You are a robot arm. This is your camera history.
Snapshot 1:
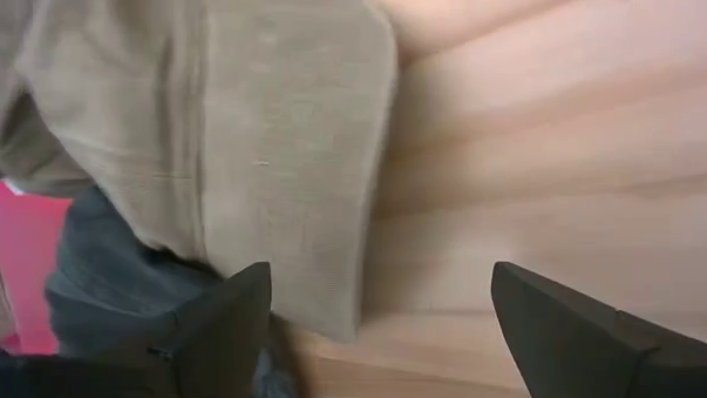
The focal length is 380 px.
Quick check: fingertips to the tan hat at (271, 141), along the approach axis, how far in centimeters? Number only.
2.6
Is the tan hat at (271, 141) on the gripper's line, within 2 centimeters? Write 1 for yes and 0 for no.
0
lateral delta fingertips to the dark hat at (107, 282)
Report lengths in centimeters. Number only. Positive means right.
-12.0
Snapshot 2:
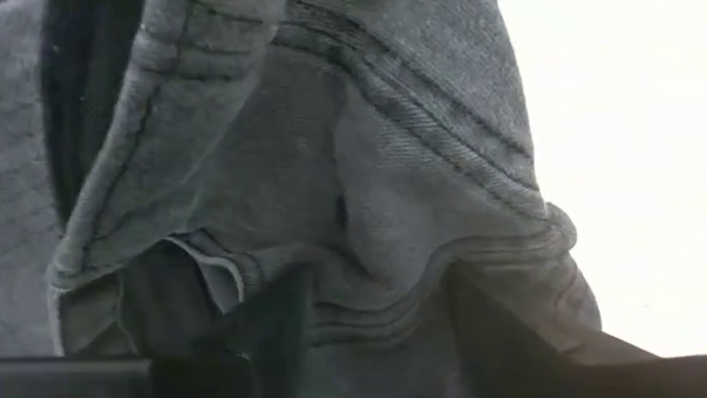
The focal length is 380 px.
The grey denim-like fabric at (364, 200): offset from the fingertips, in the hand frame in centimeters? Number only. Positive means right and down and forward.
(-0.6, -2.3, 0.1)
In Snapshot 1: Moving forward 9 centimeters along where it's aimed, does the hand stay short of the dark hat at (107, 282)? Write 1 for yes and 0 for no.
0
